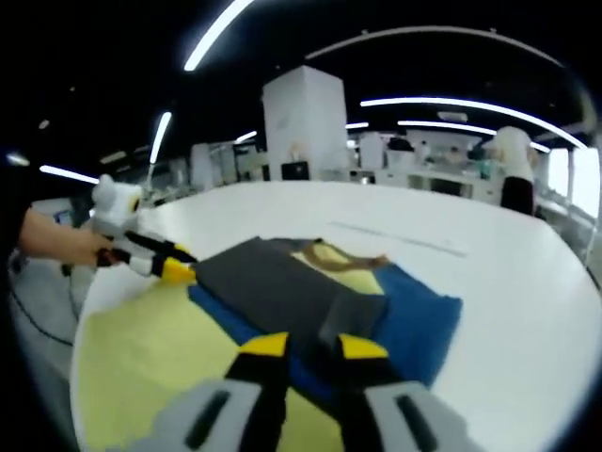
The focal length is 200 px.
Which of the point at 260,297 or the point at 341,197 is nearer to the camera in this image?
the point at 260,297

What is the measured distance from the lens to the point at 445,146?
4.43m

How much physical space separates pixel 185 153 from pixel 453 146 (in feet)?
25.71

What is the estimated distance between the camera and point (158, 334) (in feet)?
0.50

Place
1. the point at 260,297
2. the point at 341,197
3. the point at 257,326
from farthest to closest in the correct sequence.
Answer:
the point at 341,197, the point at 260,297, the point at 257,326

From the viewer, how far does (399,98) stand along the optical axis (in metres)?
3.37

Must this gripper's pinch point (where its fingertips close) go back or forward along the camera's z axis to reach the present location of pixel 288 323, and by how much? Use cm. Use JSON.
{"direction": "forward", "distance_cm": 4.2}

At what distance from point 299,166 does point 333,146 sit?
76.1 centimetres

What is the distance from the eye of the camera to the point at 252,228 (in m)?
0.46

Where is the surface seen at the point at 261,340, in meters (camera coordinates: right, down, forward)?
(-0.027, 0.054, 0.099)

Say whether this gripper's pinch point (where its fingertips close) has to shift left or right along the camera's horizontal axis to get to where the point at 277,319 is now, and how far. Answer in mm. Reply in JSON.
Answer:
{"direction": "left", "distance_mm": 41}

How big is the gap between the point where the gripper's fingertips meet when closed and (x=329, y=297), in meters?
0.07

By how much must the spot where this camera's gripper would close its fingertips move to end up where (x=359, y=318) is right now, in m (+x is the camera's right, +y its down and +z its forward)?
(0.034, 0.011, 0.036)

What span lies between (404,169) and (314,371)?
7.896 feet

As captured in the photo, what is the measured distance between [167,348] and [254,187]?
1245 mm

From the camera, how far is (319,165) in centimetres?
276.4

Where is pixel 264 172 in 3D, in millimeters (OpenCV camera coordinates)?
(-841, -1362, 3526)

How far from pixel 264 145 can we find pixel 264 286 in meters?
3.46

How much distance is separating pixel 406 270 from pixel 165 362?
0.30 metres

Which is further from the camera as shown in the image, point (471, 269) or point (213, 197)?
point (213, 197)

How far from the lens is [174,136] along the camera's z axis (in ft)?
12.84

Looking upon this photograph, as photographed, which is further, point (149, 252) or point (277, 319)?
point (149, 252)

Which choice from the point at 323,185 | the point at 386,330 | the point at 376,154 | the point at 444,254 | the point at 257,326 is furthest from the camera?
the point at 376,154

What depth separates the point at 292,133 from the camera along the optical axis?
2.67 meters

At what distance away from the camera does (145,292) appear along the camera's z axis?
22.0 cm

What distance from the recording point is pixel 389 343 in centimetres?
13.1

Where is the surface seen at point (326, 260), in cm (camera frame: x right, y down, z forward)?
(2.5, 2.2, 27.2)
